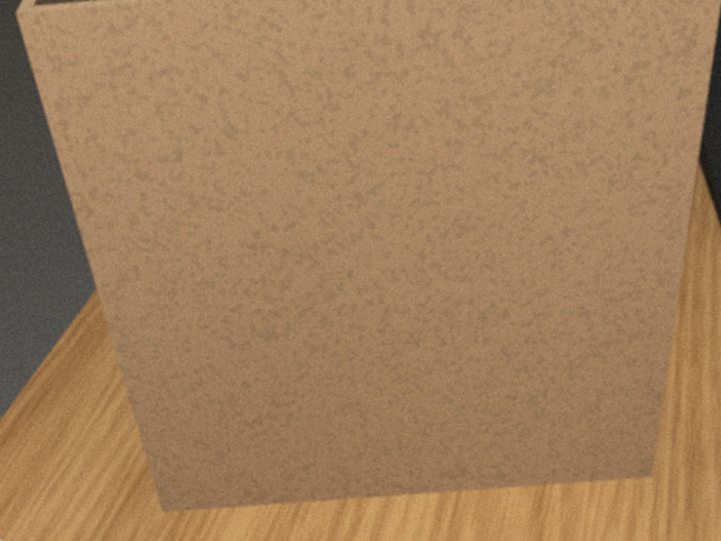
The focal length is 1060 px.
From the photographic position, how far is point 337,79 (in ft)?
1.036

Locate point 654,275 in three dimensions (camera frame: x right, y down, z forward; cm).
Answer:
(10.1, 0.2, 36.7)

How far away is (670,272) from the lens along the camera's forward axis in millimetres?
366

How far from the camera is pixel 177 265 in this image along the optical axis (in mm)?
357

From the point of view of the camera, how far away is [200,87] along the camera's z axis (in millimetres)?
316

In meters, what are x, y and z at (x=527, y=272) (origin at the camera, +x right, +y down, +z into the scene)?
(0.057, 0.001, 0.364)

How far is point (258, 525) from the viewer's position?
42.7 cm

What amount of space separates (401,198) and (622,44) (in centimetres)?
8.2

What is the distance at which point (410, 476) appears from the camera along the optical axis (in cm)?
42.7

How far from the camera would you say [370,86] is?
0.318m

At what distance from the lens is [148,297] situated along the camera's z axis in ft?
1.197

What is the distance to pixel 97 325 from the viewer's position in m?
0.532

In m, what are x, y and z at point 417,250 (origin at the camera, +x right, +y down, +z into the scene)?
(0.019, -0.007, 0.356)
